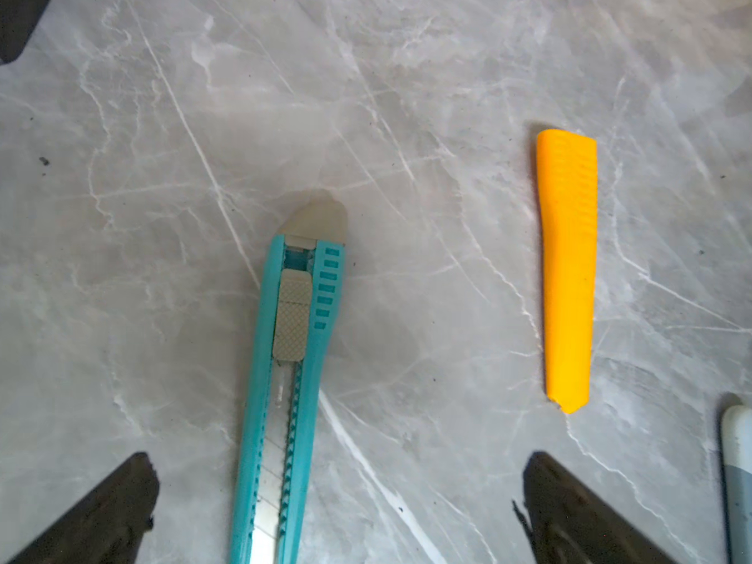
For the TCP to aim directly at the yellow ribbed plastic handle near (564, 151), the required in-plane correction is 12.5 cm right and 4.7 cm up.
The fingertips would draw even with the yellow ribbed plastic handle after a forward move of 14.7 cm.
